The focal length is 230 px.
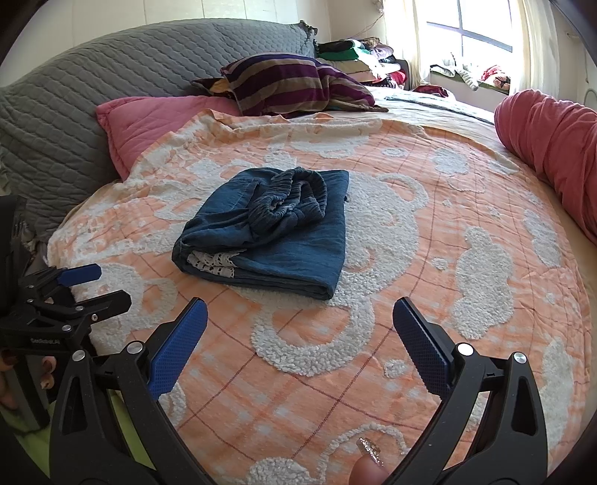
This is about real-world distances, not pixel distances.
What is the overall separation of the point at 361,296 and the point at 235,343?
0.405 feet

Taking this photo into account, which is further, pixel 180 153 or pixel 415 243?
pixel 180 153

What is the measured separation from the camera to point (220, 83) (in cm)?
71.7

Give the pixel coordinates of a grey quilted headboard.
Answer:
(75, 97)

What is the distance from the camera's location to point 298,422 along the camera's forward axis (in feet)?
0.408

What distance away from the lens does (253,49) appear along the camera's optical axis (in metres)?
0.938

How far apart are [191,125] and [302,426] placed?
0.729 m

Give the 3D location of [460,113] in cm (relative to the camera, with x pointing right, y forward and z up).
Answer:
(82.0, 80.6, 62.7)

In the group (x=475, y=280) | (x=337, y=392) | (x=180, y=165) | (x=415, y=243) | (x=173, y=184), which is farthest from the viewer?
(x=180, y=165)

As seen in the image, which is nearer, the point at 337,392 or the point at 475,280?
the point at 337,392

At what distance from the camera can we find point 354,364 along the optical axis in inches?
6.17

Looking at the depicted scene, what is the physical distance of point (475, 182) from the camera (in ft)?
1.140

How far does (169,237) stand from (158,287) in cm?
10.2

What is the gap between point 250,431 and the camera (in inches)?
4.73

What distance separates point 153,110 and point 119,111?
4.95 inches

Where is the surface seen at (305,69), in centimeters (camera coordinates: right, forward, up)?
(2.8, 65.9, 60.1)

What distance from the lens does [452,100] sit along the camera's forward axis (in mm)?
1057

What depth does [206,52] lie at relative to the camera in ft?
2.368
